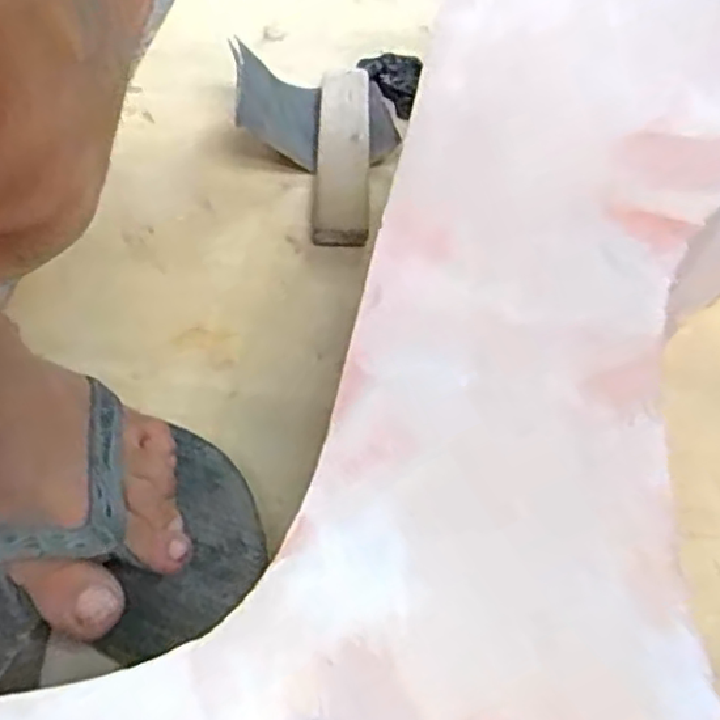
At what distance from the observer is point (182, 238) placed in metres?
0.559

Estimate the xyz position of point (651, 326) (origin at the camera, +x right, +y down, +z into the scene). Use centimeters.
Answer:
(12.2, -1.4, 34.1)

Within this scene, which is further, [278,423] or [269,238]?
[269,238]

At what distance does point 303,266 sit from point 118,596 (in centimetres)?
25.8

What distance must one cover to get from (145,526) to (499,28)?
366 mm

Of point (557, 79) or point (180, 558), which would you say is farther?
point (557, 79)

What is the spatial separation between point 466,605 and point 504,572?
18 millimetres

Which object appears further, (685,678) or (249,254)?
(249,254)

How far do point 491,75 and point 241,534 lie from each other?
296mm

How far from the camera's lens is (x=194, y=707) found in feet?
0.791

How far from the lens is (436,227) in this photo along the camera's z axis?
37.8 centimetres

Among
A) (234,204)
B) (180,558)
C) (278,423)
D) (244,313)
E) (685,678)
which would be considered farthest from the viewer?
(234,204)

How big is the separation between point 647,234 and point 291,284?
23.7 cm

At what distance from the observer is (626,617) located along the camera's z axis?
0.262m

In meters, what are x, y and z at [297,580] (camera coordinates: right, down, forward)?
(-0.021, 0.073, 0.269)

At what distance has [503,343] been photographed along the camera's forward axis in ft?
1.105

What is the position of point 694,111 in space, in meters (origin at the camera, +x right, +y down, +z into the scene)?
(0.188, -0.140, 0.456)

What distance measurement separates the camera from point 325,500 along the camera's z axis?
287 millimetres

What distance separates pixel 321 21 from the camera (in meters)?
0.775

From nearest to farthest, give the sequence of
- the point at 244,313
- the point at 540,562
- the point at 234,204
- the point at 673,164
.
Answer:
the point at 540,562, the point at 673,164, the point at 244,313, the point at 234,204

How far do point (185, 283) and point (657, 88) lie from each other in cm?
31.7

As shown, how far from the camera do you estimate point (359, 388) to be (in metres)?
0.319

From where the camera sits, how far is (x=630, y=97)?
0.469m
